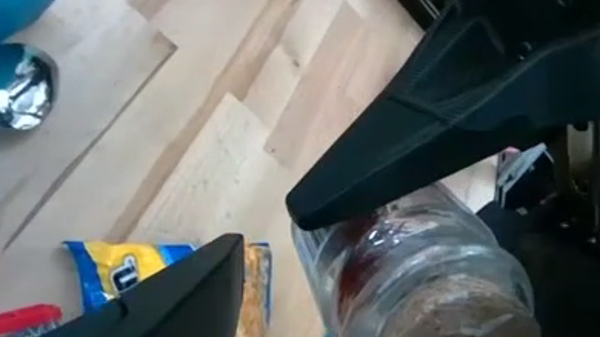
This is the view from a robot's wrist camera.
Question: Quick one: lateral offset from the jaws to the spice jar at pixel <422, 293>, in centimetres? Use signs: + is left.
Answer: -0.4

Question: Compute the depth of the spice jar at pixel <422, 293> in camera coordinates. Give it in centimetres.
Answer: 8.4

